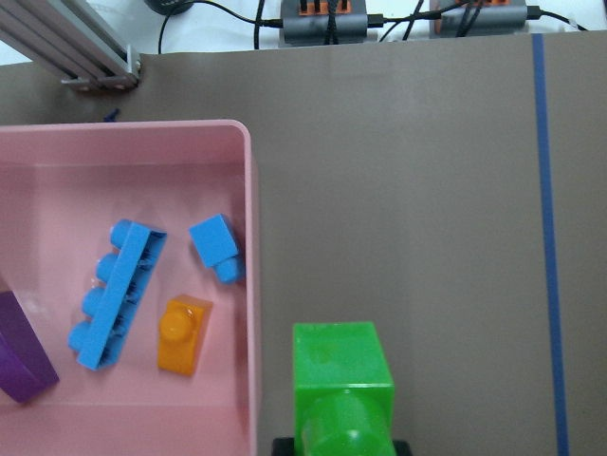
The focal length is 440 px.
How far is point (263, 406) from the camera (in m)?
0.399
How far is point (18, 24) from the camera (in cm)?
29.6
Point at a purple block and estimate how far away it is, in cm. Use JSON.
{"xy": [28, 372], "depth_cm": 37.8}
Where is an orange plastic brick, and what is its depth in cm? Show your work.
Location: (184, 320)
Opposite edges: (170, 370), (191, 297)
Span in pixels = √((191 - 170)² + (370 - 297)²) = 76 px
Physical span ≈ 6.4 cm
Distance from the camera = focal length · physical span / span in pixels = 440 · 6.4 / 76 = 37.1 cm
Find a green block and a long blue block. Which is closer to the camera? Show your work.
Green block: pixel (344, 384), depth ≈ 12.9 cm
Long blue block: pixel (110, 306), depth ≈ 37.4 cm
Compare the depths: 12.9 < 37.4
Closer: green block
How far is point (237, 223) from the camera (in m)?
0.406
